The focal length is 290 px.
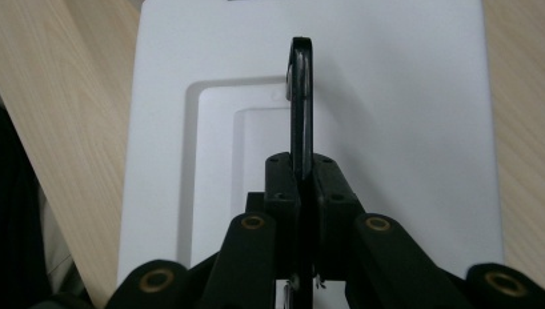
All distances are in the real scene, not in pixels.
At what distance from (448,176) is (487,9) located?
0.229 metres

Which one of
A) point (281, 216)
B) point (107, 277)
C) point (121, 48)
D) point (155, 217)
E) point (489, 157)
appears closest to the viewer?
point (281, 216)

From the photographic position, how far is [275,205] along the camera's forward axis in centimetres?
7.5

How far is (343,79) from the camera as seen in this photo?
12.4cm

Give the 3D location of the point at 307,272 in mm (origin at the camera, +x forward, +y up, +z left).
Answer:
(80, -33, -10)

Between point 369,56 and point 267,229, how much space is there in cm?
9.1

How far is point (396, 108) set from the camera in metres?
0.117

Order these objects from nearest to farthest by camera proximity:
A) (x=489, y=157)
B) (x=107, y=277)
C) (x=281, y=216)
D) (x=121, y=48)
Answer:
(x=281, y=216) < (x=489, y=157) < (x=107, y=277) < (x=121, y=48)

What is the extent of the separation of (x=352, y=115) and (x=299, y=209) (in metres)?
0.061

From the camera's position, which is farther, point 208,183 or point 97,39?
point 97,39

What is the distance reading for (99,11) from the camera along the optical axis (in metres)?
0.278

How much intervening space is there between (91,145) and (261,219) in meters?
0.246

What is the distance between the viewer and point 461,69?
0.112 m

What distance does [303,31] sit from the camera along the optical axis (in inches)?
5.16

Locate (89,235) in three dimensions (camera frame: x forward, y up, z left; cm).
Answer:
(24.5, -6.9, 15.6)

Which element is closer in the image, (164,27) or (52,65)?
(164,27)

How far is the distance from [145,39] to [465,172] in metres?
0.161

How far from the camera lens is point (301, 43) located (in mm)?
91

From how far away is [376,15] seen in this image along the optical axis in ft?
0.406

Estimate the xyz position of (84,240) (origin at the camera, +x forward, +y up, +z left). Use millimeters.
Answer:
(244, -74, 161)

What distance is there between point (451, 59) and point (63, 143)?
0.986 feet

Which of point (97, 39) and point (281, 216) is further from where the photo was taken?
point (97, 39)

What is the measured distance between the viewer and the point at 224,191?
134mm
